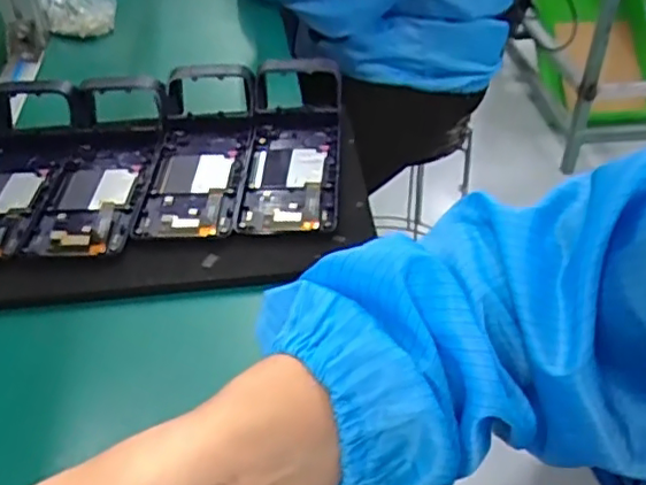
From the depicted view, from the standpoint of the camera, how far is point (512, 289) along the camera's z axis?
0.981 feet

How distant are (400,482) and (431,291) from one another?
0.083 metres

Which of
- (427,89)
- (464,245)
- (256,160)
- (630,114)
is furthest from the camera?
(630,114)

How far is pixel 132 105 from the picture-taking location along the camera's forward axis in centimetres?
66.0

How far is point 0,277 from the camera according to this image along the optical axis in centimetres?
51.3

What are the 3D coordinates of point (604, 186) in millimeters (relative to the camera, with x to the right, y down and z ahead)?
(119, -24, 291)

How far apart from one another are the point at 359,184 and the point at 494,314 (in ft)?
0.979

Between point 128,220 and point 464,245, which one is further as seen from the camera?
point 128,220

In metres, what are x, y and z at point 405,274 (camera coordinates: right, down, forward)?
(0.033, 0.013, 0.276)

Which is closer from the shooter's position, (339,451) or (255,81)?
(339,451)

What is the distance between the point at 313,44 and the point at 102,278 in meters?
0.647

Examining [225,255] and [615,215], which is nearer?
[615,215]

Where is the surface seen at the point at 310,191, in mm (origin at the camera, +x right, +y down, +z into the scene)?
(-10, -42, 570)

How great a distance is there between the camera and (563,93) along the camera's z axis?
7.521 feet

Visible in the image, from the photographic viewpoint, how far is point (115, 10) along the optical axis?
0.886 meters

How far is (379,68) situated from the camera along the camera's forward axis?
105.2 cm

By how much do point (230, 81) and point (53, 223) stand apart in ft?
0.684

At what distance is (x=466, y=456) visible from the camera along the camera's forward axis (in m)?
0.287

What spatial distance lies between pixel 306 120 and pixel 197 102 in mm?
120

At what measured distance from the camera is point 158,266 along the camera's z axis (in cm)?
51.2

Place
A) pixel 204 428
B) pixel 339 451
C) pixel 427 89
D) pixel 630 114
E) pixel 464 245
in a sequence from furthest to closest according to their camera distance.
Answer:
pixel 630 114, pixel 427 89, pixel 464 245, pixel 339 451, pixel 204 428

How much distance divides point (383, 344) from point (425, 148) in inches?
40.20

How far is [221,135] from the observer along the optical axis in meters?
0.641
